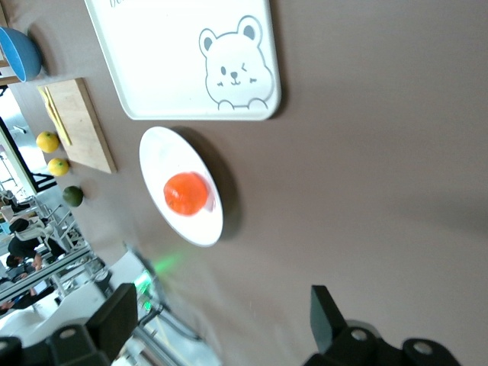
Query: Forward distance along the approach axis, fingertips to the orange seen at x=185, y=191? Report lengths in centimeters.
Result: 30.9 centimeters forward.
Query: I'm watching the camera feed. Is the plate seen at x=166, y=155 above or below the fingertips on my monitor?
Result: The plate seen at x=166, y=155 appears above the fingertips in the photo.
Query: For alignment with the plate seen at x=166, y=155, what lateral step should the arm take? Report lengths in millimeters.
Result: 129 millimeters left.
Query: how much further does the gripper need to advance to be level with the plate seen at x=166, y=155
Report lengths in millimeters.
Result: That'd be 384 millimeters.
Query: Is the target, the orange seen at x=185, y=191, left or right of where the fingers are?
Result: For the orange seen at x=185, y=191, it's left.
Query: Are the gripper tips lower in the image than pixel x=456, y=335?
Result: No.
